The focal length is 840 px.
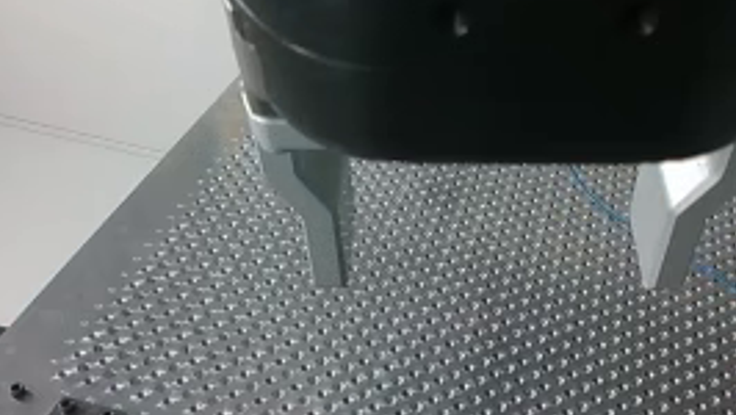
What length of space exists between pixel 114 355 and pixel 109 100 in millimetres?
1396

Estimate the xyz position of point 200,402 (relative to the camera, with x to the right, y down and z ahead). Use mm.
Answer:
(-119, 139, 610)

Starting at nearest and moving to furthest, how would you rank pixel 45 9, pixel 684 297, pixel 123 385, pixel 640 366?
pixel 123 385 → pixel 640 366 → pixel 684 297 → pixel 45 9

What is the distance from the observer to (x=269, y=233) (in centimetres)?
76.6

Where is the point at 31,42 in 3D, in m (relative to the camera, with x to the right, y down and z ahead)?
(-0.720, -0.354, 1.892)

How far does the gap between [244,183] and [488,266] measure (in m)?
0.250

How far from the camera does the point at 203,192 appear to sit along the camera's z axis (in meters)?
0.806

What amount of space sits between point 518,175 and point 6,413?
51.4cm

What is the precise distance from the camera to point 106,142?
200.6 centimetres

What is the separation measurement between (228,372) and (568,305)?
29.0 cm

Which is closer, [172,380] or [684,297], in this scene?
[172,380]

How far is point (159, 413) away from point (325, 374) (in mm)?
120

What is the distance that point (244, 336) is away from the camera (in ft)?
2.177

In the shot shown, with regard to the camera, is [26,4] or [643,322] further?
[26,4]

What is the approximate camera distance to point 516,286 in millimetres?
729

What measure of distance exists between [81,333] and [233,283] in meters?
0.122

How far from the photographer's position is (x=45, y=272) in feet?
5.612

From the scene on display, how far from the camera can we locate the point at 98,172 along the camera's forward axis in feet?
6.482

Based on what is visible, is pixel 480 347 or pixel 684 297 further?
pixel 684 297

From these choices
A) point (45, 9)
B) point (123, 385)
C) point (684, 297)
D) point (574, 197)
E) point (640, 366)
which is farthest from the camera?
point (45, 9)

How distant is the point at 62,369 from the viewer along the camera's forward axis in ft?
2.060

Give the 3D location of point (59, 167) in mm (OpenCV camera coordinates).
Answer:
(-699, -90, 1986)

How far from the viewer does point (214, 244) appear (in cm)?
74.7
